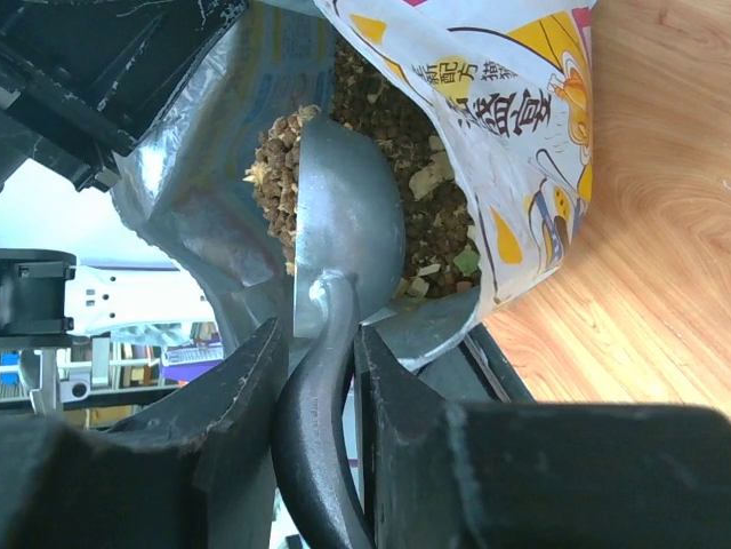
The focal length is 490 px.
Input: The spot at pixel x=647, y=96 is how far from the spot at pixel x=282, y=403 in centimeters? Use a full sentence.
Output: Going straight from the spot at pixel x=282, y=403 to the spot at pixel x=647, y=96 covers 32.6 centimeters.
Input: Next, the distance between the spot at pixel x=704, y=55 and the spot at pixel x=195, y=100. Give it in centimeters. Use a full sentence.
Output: The distance from the spot at pixel x=704, y=55 to the spot at pixel x=195, y=100 is 29.2 centimeters.
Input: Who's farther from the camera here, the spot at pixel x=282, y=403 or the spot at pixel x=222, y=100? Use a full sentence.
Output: Of the pair the spot at pixel x=282, y=403 and the spot at pixel x=222, y=100, the one farther out is the spot at pixel x=222, y=100.
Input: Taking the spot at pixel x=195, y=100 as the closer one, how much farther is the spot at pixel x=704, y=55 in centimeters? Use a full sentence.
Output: From the viewpoint, the spot at pixel x=704, y=55 is farther than the spot at pixel x=195, y=100 by approximately 5.5 centimeters.
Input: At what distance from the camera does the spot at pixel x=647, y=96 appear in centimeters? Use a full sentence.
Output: The spot at pixel x=647, y=96 has a depth from the camera of 32.3 centimeters.
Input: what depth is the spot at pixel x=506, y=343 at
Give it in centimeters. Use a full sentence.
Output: The scene depth at the spot at pixel x=506, y=343 is 42.3 centimeters.
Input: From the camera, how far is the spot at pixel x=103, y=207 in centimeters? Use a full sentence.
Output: From the lens, the spot at pixel x=103, y=207 is about 68.2 centimeters away.
